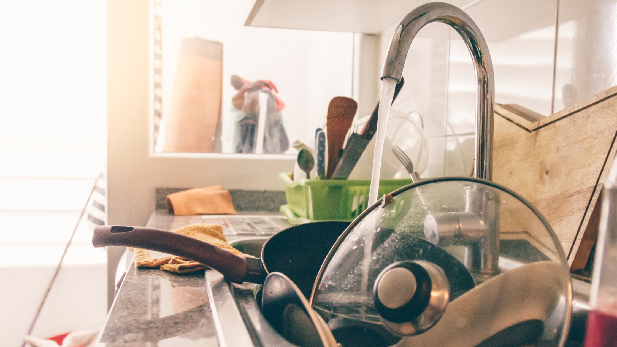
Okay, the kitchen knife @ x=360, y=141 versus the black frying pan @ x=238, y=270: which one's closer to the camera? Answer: black frying pan
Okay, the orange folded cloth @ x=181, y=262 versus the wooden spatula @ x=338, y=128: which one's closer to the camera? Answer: orange folded cloth
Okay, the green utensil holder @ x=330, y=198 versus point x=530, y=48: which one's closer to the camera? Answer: point x=530, y=48
